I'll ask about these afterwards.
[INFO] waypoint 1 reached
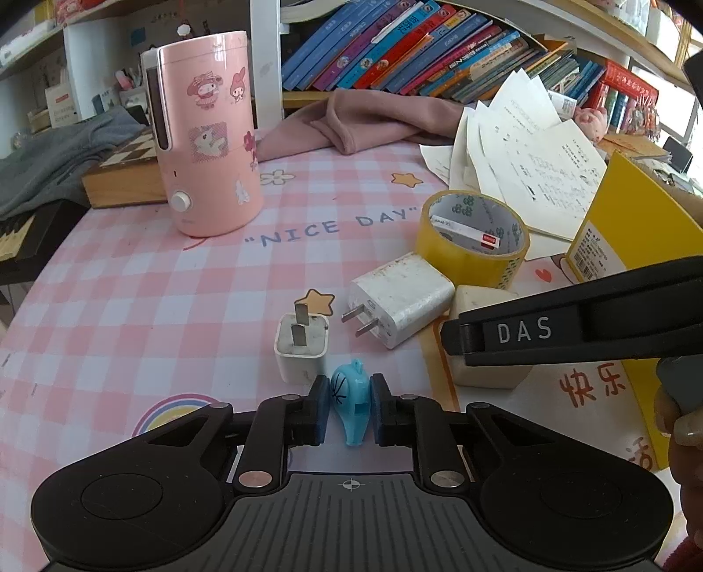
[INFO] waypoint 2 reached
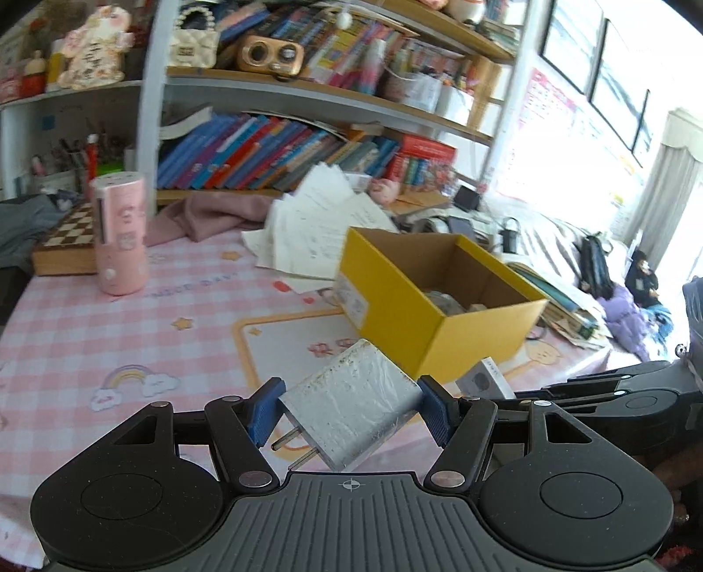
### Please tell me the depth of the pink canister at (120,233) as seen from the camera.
34.8 centimeters

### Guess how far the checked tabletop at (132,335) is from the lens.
34.4 centimeters

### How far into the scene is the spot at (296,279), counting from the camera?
53.9 centimeters

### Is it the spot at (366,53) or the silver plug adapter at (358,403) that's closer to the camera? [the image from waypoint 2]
the silver plug adapter at (358,403)

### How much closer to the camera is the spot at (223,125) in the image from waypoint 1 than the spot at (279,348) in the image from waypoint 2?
20.1 centimeters

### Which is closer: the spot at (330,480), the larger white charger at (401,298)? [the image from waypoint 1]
the spot at (330,480)

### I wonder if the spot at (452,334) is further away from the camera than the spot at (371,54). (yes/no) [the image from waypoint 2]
no

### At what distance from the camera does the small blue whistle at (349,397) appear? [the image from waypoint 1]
13.9 centimeters

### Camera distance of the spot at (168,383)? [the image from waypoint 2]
30.8 centimeters

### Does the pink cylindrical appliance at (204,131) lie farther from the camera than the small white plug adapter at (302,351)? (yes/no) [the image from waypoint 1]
yes

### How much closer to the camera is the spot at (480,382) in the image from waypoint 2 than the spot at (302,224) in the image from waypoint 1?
4.9 centimeters

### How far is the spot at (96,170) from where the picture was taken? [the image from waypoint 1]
26.6 centimeters

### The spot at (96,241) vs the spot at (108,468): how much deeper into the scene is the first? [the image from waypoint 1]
20.2 centimeters

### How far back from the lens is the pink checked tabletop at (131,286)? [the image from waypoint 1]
21.5 centimeters

